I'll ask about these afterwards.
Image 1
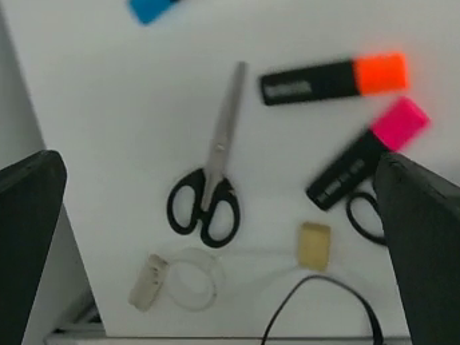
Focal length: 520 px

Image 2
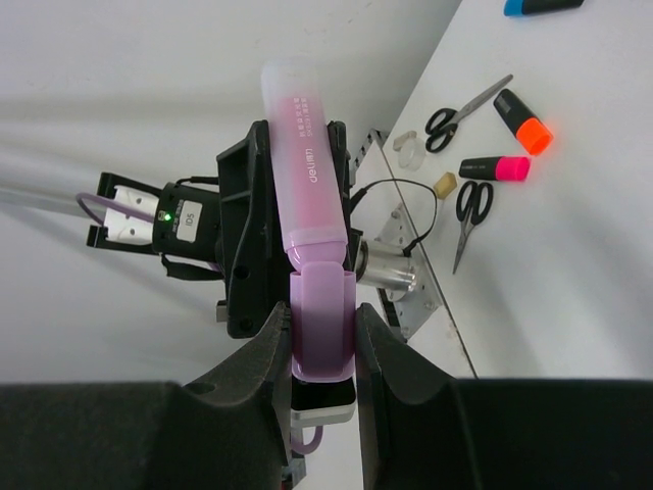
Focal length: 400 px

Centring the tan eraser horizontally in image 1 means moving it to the left.
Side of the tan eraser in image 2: right.
